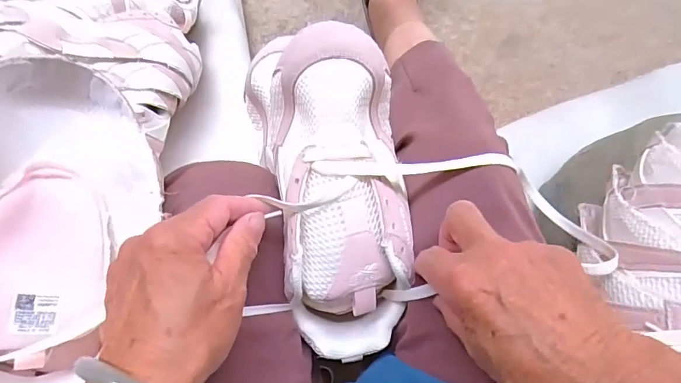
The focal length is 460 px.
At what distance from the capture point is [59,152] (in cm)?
29.7

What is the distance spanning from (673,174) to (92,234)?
0.40 m

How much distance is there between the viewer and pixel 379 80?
303 millimetres

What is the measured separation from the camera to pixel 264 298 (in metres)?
0.30

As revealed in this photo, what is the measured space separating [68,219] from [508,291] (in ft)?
0.89

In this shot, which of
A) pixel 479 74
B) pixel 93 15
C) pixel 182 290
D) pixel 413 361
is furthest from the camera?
pixel 479 74

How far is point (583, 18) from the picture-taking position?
74.2 cm

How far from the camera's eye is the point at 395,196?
0.31m

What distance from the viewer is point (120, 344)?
21.2 centimetres

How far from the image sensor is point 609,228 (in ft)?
1.11

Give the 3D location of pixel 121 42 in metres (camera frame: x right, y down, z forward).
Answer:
(-0.270, -0.184, 0.567)

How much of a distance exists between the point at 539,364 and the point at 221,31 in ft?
2.12

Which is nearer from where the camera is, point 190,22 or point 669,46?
point 190,22

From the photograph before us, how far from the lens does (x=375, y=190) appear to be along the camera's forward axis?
11.66 inches

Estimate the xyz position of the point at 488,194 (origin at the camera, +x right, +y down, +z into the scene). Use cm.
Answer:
(9.9, 0.2, 30.7)

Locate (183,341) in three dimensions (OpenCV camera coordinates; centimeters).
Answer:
(-7.2, 6.9, 21.1)

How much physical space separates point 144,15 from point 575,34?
25.60 inches

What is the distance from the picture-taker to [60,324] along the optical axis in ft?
0.94

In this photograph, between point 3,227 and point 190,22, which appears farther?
point 190,22

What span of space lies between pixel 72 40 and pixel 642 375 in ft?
2.07

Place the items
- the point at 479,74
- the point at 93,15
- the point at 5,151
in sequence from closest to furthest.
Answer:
1. the point at 5,151
2. the point at 93,15
3. the point at 479,74

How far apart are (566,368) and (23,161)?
0.32 meters

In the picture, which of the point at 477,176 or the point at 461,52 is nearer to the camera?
the point at 477,176
